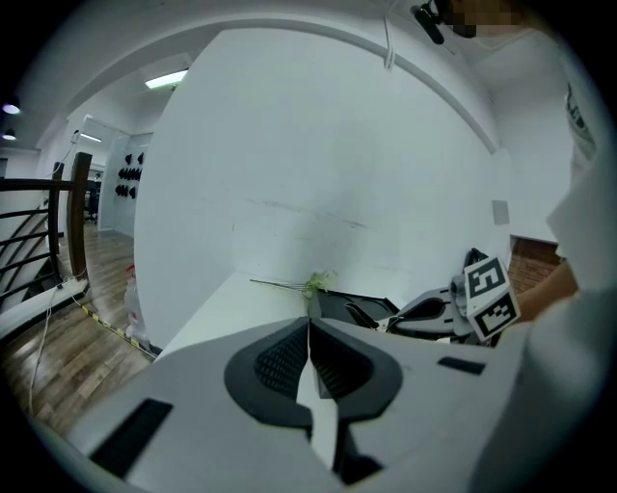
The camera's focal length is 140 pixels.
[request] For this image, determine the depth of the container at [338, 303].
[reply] 35.5 cm or so.
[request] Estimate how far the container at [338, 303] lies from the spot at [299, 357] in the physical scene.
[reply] The distance is about 28.6 cm.
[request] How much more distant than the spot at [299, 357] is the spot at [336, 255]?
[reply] The spot at [336, 255] is 48.7 cm farther back.
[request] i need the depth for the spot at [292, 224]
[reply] Maybe 53.4 cm.
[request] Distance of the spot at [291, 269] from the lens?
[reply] I'd estimate 56.5 cm.
